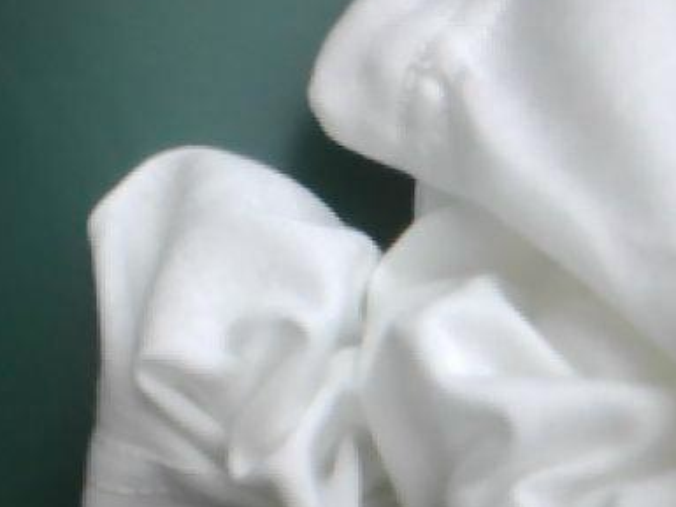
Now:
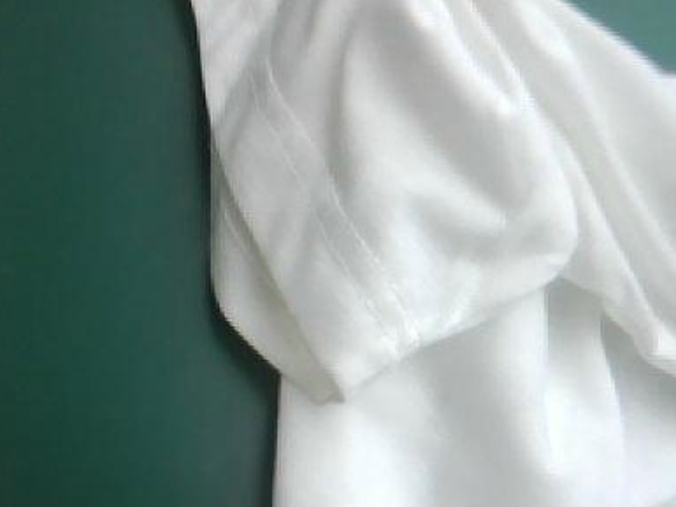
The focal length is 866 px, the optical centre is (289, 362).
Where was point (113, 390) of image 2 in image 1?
out of view
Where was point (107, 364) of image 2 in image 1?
out of view
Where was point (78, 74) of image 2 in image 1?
out of view
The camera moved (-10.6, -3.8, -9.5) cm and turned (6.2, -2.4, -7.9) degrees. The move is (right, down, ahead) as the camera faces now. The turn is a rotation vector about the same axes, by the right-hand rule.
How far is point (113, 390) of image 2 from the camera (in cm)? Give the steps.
Same point in image 1: out of view, so can't triangulate
Depth by eye ≈ 22.4 cm
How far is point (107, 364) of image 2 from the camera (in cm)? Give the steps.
Same point in image 1: out of view, so can't triangulate
Depth by eye ≈ 22.5 cm
